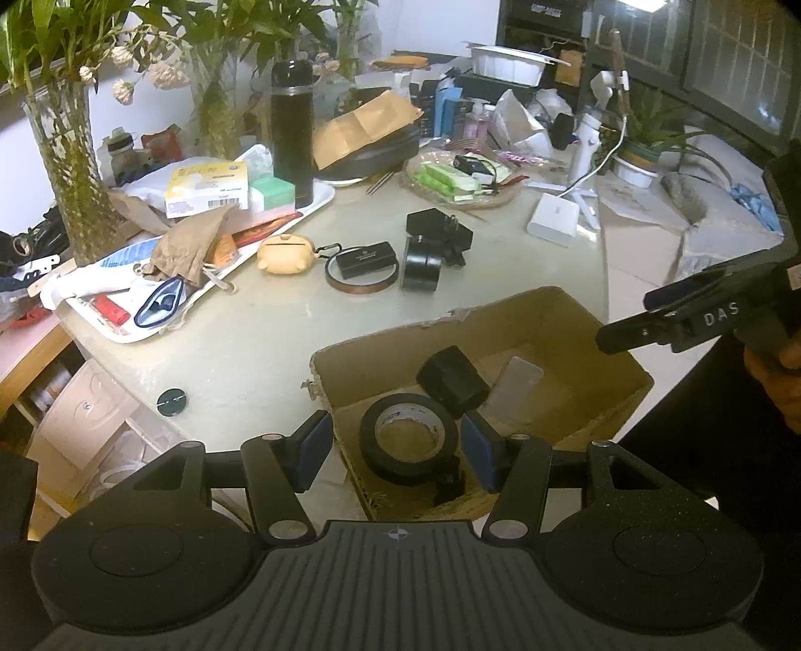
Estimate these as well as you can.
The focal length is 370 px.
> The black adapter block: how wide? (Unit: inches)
2.2
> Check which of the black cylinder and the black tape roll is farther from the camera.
black cylinder
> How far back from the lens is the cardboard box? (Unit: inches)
12.8
